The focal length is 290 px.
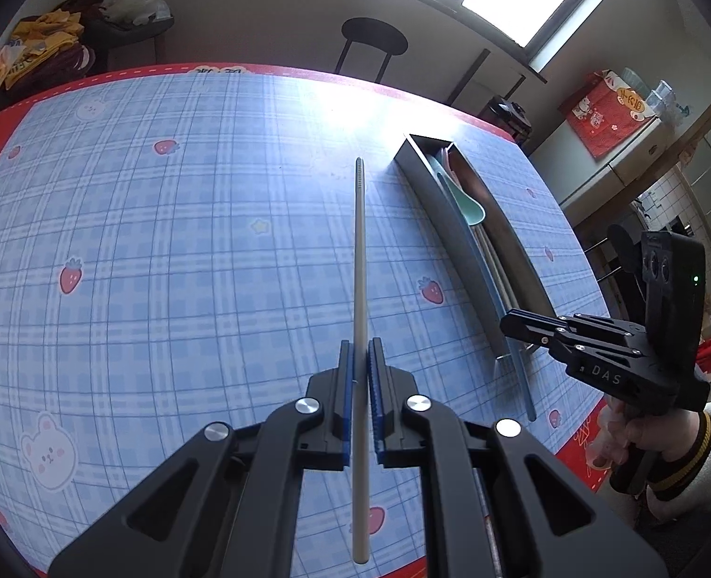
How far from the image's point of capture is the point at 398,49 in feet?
2.523

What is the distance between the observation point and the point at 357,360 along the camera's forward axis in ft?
0.398

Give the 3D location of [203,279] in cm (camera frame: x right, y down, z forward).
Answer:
(-11.2, -0.7, 19.4)

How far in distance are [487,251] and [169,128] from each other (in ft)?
1.285

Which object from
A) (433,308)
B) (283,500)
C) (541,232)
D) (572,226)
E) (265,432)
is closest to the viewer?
(283,500)

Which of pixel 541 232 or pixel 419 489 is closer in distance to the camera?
pixel 419 489

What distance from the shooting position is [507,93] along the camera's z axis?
122.7cm

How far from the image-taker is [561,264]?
42.2cm

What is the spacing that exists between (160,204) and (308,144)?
17.6cm

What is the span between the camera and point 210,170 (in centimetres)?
23.4

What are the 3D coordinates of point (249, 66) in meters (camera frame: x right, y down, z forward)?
(-0.170, -0.349, 0.335)

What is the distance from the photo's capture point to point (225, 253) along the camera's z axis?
20.9cm

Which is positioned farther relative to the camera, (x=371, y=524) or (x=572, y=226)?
(x=572, y=226)

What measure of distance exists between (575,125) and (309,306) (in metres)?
2.028

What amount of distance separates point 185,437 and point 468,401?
9.09 inches

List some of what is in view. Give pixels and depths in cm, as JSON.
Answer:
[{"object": "blue checked table", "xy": [171, 259], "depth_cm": 18.9}, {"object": "beige chopstick", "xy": [361, 259], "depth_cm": 14.8}]

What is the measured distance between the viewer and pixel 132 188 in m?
0.193

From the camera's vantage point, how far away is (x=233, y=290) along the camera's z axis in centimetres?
20.1
